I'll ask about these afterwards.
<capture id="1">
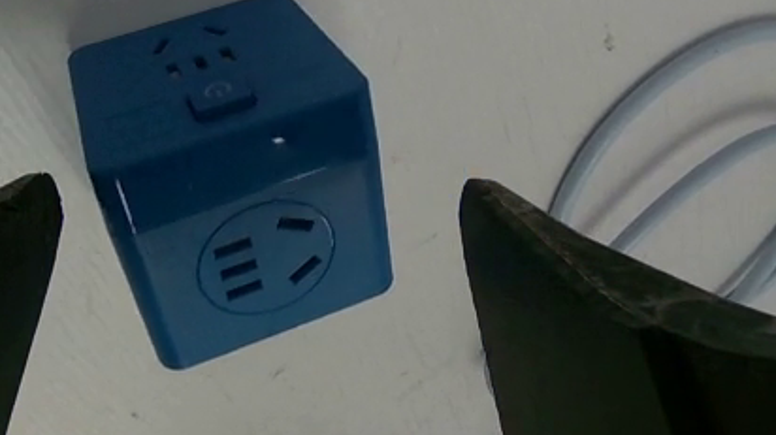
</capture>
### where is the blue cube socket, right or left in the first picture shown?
Left

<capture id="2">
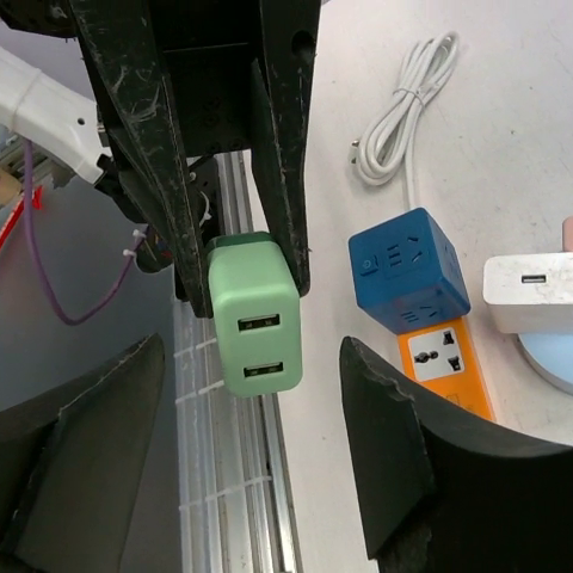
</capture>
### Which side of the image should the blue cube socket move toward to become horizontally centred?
Left

